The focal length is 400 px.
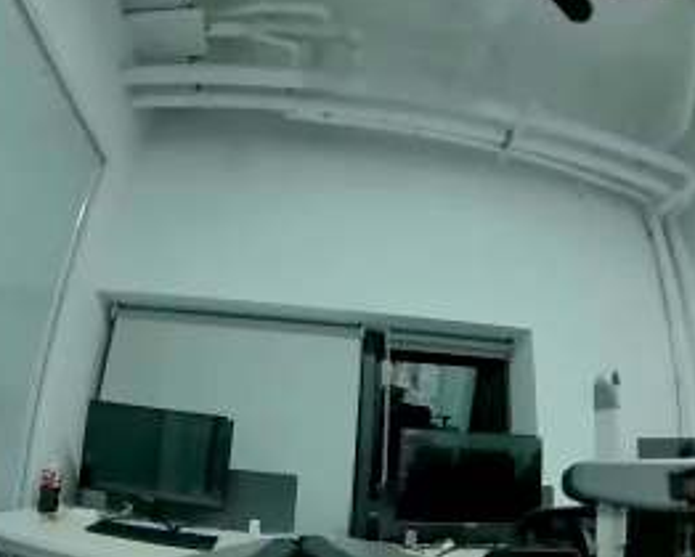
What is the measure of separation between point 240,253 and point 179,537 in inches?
49.27

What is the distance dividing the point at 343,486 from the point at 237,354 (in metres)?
0.778

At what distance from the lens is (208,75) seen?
5.795ft

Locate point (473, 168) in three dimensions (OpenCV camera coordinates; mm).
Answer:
(723, -640, 2303)

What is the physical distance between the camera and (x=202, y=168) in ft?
6.682

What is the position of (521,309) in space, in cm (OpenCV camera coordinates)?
(86.9, 13.3, 195.2)

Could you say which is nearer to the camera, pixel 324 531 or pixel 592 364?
pixel 324 531

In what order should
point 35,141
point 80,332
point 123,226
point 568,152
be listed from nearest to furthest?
1. point 35,141
2. point 80,332
3. point 123,226
4. point 568,152

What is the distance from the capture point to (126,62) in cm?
173.1

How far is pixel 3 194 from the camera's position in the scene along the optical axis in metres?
1.034

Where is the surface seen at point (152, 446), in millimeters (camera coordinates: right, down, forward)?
(-720, 612, 1277)

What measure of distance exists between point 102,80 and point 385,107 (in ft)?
4.374

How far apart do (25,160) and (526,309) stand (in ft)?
7.310

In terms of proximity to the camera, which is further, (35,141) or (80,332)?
(80,332)

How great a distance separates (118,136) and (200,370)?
1.214m

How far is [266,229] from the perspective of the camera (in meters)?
1.924

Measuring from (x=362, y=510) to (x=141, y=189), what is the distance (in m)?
1.935

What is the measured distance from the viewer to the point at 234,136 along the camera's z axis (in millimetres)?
2160

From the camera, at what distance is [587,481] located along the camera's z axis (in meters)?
0.238

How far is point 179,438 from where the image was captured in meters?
1.301

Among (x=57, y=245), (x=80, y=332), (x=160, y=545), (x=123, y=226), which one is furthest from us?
(x=123, y=226)

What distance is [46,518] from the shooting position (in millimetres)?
950

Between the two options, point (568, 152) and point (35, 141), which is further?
point (568, 152)
